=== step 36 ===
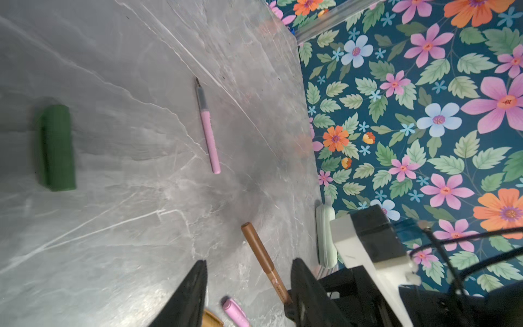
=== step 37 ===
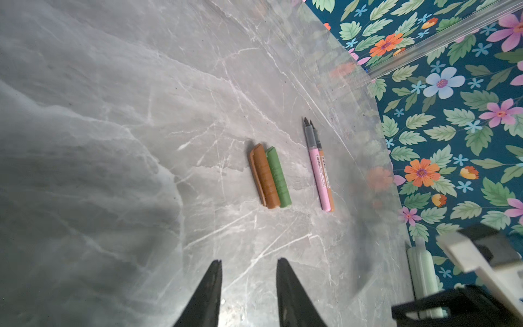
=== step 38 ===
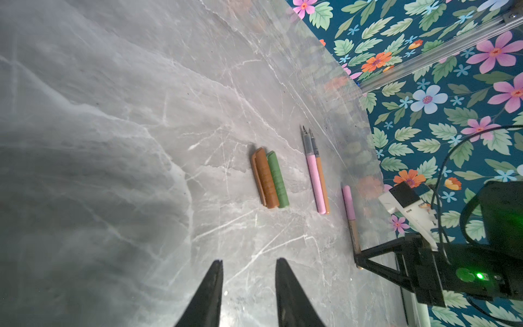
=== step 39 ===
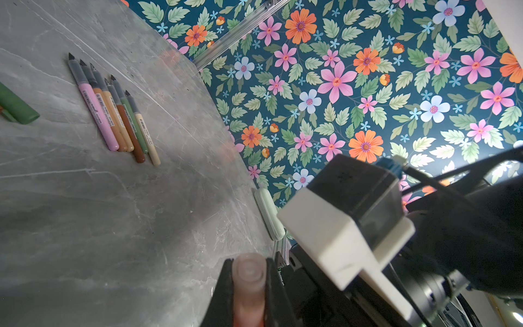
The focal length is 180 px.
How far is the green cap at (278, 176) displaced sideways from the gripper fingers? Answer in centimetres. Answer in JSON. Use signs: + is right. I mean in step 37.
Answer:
{"right_cm": 2.9}
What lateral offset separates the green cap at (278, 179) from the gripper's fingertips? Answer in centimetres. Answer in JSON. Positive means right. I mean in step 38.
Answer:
{"right_cm": 3.0}
